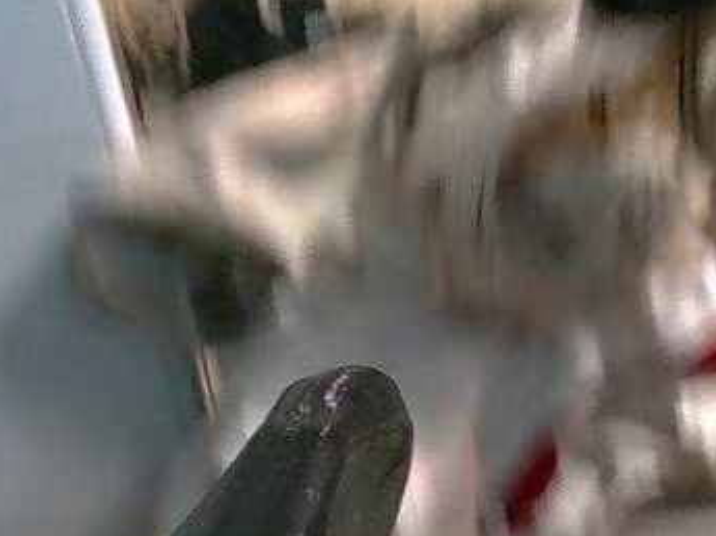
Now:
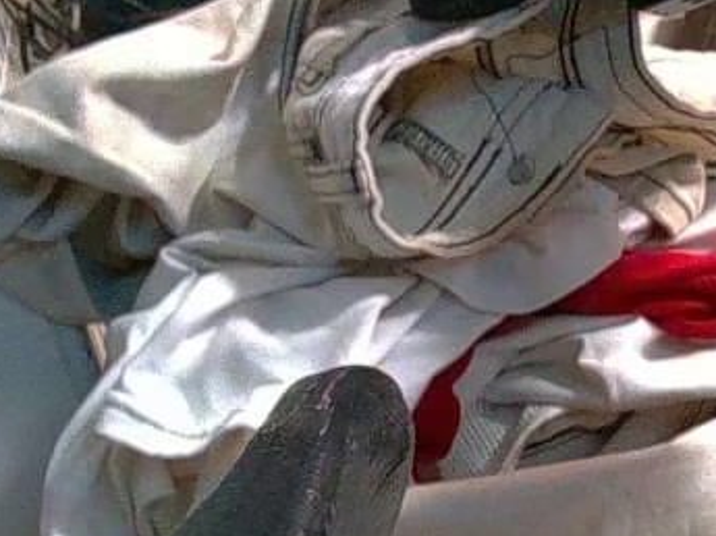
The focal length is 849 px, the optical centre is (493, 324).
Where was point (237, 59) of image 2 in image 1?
[351, 118]
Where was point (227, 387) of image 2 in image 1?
hidden
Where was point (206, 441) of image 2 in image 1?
hidden
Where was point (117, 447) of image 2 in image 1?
hidden
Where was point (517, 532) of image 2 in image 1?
out of view
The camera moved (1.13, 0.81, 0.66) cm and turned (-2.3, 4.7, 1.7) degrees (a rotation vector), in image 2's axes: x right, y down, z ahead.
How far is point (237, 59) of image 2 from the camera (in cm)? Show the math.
Same point in image 1: (351, 118)
Lens distortion: small
Without the rotation = (351, 118) rotated by (2.3, -4.7, -1.7) degrees = (270, 83)
Shift in x = 270 - 237 = 33 px
Pixels from centre = 270 - 493 = -223 px
Depth = (focal length · move right - pixels from centre · move ahead) / shift = (849 · 1.13 - (-223) · 0.66) / 33 = (959.37 - (-147.18)) / 33 = 1106.55 / 33 = 33.5 cm
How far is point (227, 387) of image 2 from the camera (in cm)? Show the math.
Same point in image 1: hidden, so can't triangulate
Depth ≈ 27.4 cm
